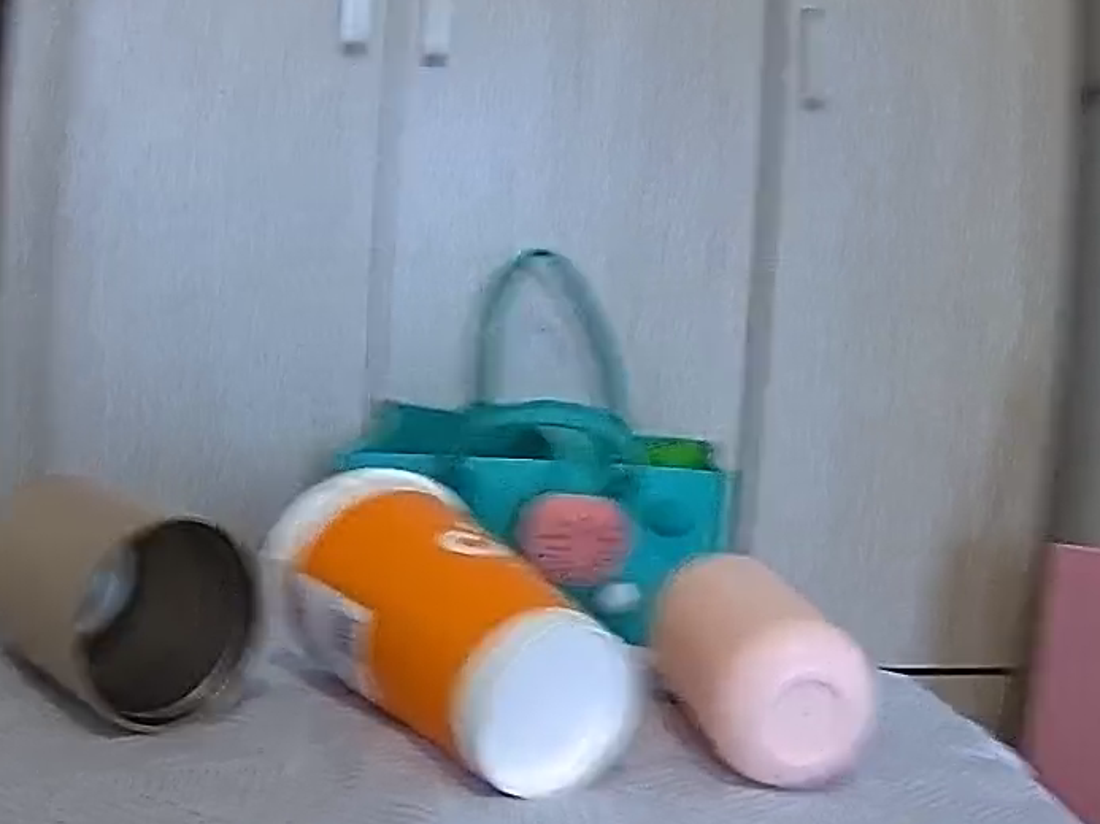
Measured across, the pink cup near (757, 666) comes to 54 mm.
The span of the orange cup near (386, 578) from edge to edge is 65 mm.
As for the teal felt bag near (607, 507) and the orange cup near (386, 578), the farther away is the teal felt bag.
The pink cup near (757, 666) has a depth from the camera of 367 mm.
